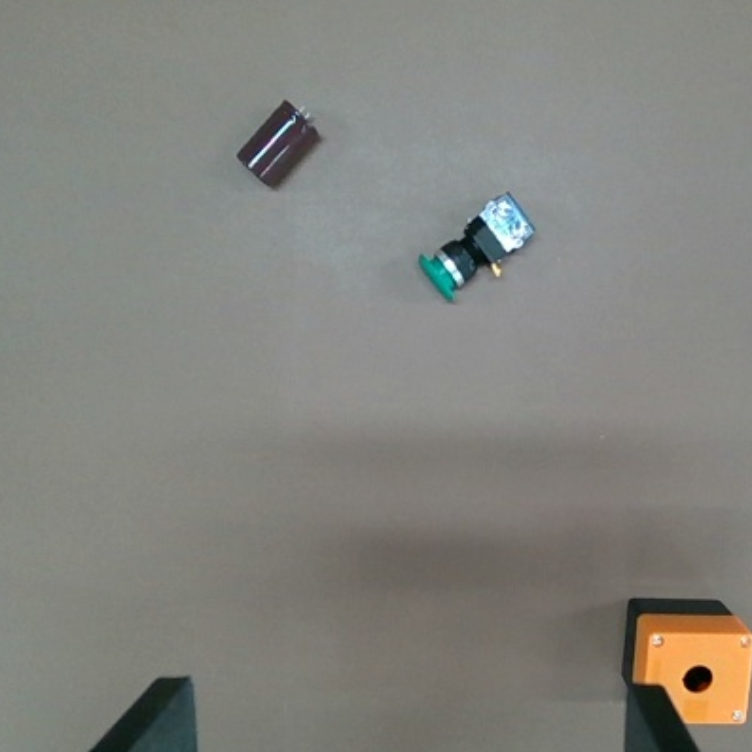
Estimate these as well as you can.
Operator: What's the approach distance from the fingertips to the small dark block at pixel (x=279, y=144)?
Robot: Approximately 0.356 meters
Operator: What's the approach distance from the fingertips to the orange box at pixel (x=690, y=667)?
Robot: Approximately 0.346 meters
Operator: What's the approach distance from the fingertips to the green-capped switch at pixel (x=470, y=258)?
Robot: Approximately 0.363 meters
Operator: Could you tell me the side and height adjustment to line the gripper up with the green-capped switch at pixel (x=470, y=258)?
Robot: 0.018 meters right, then 0.138 meters up
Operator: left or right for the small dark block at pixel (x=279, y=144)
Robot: Left
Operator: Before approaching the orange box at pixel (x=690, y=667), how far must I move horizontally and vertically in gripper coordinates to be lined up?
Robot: 0.177 meters right, then 0.152 meters down
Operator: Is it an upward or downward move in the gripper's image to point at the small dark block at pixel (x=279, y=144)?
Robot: Up
